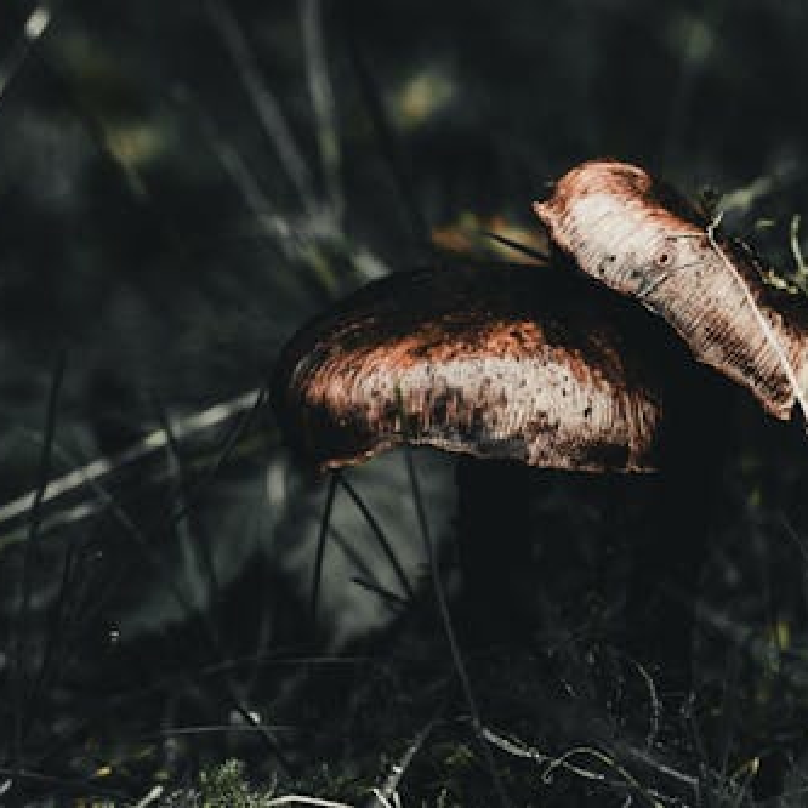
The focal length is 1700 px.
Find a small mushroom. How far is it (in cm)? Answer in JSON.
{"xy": [476, 370], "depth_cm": 34.4}
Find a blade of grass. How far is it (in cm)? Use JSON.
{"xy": [30, 576], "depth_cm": 35.8}
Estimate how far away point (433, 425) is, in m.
0.342
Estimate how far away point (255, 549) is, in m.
0.460
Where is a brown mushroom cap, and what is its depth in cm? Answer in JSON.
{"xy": [733, 311], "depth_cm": 34.1}
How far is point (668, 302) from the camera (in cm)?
34.1
